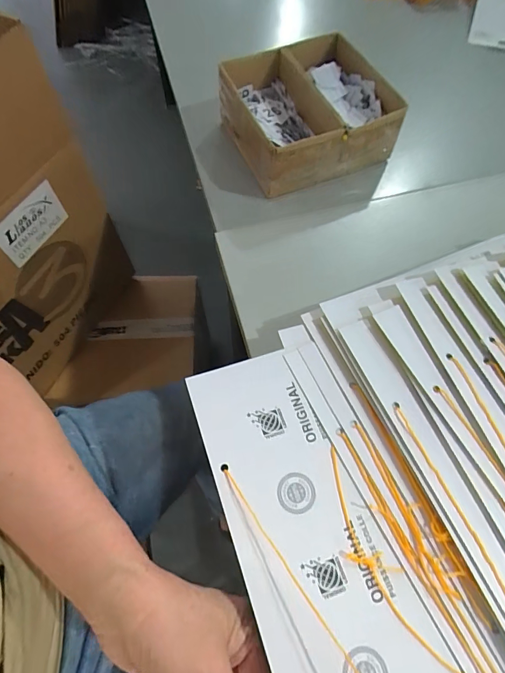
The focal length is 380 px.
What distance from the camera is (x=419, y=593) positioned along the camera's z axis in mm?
256

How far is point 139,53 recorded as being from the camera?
131.4 cm

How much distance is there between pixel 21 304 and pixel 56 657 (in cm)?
48.0

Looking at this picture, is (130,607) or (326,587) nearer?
(130,607)

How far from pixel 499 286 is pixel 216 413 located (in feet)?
0.857

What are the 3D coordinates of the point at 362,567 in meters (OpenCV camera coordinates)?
(0.075, 0.158, 0.262)

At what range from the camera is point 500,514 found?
0.877 feet

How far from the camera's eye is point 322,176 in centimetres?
44.9

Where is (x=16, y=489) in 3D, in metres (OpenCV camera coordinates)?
(-0.160, 0.104, 0.259)

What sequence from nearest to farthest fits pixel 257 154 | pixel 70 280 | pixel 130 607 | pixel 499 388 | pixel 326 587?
pixel 130 607 < pixel 326 587 < pixel 499 388 < pixel 257 154 < pixel 70 280

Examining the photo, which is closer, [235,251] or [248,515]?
[248,515]

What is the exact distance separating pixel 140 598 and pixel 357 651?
0.459ft

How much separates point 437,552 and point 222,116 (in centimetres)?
50.5

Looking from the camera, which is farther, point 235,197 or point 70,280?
point 70,280

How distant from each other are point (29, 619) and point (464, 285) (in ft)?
1.410

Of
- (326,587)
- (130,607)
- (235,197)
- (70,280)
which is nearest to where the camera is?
(130,607)

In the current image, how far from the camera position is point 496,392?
293mm

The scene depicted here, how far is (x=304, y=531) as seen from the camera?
271 mm

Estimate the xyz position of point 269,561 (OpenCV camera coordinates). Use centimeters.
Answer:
(1.2, 15.5, 26.4)

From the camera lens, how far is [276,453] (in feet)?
0.960

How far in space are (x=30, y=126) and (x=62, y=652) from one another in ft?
1.776

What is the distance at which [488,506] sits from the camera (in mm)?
272

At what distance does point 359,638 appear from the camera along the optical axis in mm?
244
